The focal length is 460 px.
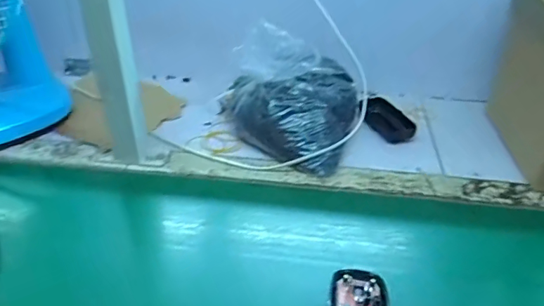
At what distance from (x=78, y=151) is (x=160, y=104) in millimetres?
146

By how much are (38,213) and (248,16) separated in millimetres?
462

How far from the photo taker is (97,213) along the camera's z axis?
59.9 centimetres

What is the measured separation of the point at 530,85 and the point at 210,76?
526mm

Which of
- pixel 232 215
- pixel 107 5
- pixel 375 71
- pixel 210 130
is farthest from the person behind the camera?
pixel 375 71

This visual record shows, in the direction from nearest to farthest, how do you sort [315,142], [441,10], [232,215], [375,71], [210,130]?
1. [232,215]
2. [315,142]
3. [210,130]
4. [441,10]
5. [375,71]

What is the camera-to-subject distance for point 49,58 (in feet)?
2.915

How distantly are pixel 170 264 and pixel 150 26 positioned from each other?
1.613 feet

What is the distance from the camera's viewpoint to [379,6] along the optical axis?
3.111 feet

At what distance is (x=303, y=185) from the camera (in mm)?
621

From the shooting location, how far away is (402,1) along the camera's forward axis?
904 millimetres

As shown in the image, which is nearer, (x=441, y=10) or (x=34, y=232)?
(x=34, y=232)

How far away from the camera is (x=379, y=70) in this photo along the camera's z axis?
3.187 ft

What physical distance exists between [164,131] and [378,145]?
333 millimetres

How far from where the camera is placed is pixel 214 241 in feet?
1.860

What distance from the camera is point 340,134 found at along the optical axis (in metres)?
0.671

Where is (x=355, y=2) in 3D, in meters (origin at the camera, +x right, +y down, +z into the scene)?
(0.178, -0.320, 0.981)

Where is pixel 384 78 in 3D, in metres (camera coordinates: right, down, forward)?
(0.237, -0.156, 0.971)

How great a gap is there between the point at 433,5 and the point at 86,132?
64.6 centimetres

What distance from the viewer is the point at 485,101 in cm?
80.2

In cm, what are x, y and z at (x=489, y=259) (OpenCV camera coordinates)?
(26.6, 13.0, 56.6)

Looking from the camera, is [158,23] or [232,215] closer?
[232,215]

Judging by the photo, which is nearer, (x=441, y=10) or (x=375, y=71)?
(x=441, y=10)
